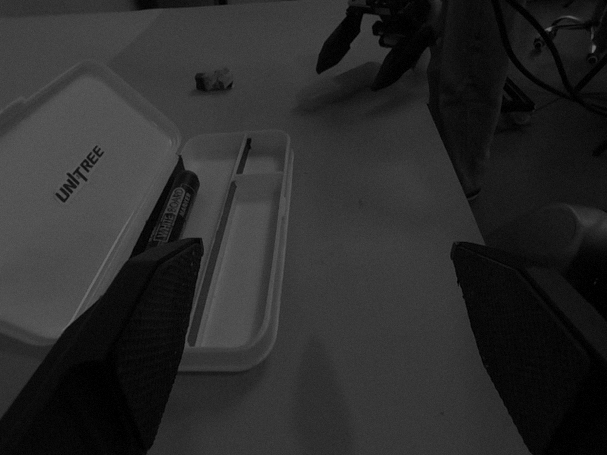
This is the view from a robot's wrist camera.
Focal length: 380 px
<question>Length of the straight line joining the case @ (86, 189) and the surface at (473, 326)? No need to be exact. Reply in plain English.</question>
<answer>About 20 cm.</answer>
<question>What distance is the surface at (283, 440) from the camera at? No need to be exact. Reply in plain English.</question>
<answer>It's 15 cm away.</answer>
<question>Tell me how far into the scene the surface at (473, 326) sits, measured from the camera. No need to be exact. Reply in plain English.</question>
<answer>The surface at (473, 326) sits about 9 cm away.</answer>
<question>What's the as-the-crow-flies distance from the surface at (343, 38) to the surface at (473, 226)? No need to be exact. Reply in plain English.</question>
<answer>approx 21 cm</answer>
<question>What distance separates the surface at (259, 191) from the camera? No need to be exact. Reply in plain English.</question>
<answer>The camera is 25 cm from the surface at (259, 191).</answer>
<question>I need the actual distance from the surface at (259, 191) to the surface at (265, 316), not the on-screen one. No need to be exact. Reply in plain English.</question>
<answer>Around 10 cm.</answer>
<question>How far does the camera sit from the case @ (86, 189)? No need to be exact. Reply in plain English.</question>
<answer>Looks like 20 cm.</answer>
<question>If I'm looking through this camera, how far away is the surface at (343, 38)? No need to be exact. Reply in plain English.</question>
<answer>The depth is 34 cm.</answer>
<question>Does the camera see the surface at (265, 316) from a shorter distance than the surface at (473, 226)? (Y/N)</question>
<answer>Y.</answer>
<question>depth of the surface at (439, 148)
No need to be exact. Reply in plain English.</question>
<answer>I'd say 29 cm.</answer>
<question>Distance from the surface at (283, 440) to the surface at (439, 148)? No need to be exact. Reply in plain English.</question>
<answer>My estimate is 24 cm.</answer>
